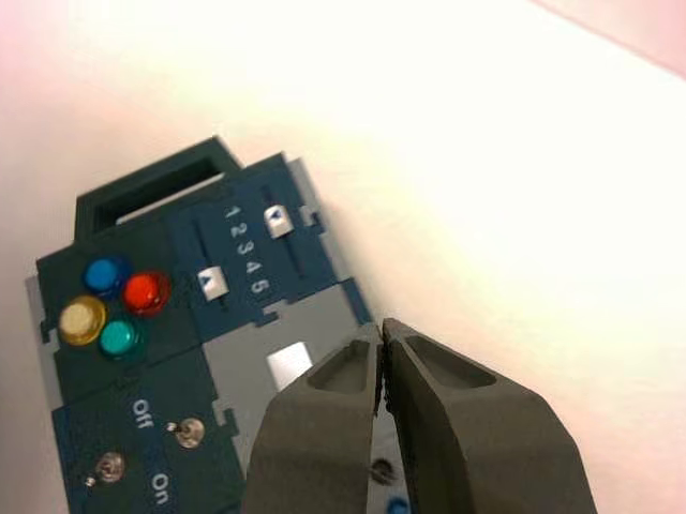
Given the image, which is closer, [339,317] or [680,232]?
[339,317]

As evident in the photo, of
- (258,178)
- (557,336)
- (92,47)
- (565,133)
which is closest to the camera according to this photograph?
(258,178)

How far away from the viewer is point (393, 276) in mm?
388

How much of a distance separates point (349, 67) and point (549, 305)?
29.4 cm

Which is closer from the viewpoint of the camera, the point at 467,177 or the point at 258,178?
the point at 258,178

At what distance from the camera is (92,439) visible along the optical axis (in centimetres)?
29.3

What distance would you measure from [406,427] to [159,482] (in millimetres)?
230

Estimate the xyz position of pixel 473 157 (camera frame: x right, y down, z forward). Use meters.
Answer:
(0.118, -0.090, 0.409)

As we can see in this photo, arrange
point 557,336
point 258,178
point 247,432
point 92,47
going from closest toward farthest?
point 247,432 < point 258,178 < point 557,336 < point 92,47

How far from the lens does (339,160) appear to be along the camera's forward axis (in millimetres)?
427

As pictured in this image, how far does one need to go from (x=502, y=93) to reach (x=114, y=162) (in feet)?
1.26

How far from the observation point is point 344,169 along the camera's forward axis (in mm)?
423

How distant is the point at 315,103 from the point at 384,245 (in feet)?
0.54

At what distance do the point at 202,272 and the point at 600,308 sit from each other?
306 millimetres

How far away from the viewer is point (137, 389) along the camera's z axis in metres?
0.30

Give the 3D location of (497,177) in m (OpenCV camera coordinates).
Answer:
(0.138, -0.071, 0.401)

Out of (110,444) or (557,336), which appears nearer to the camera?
(110,444)

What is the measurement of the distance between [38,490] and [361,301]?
31.6 centimetres

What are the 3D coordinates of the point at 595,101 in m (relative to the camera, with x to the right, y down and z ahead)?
(0.233, -0.144, 0.409)

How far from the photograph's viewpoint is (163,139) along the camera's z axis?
1.507ft

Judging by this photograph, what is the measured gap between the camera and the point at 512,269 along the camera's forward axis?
376 mm

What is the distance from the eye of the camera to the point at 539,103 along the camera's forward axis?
0.42 metres

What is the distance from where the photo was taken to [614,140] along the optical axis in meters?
0.40
